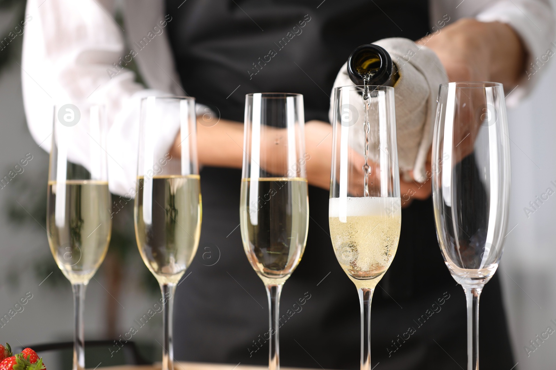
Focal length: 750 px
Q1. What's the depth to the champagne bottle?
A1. ~62.5 cm.

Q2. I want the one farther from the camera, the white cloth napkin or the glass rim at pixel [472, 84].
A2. The white cloth napkin.

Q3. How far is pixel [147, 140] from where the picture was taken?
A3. ~62.5 cm.

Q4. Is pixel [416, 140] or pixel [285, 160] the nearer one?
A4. Pixel [285, 160].

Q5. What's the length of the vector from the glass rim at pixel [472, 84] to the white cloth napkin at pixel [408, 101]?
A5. ~10.5 cm.

